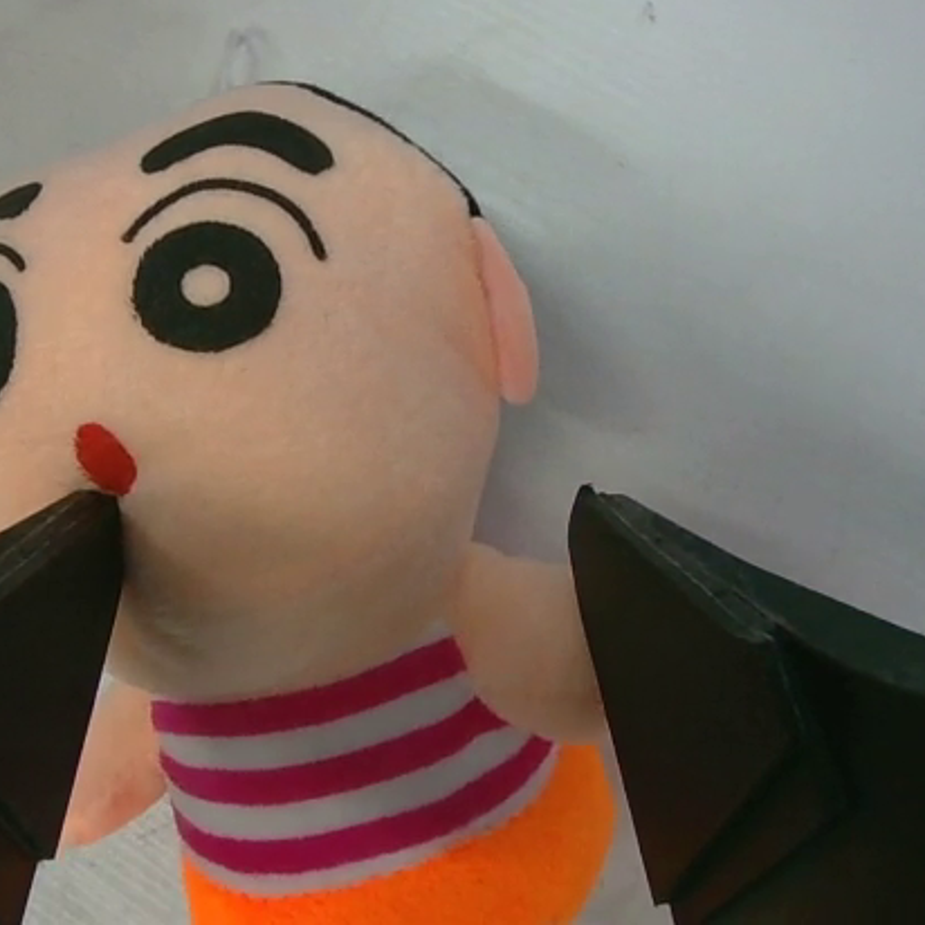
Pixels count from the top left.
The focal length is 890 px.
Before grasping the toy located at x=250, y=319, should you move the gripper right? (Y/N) N.
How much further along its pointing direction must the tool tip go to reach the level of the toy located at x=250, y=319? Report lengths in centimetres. 0.8
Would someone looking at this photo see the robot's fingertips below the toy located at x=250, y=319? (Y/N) Y.
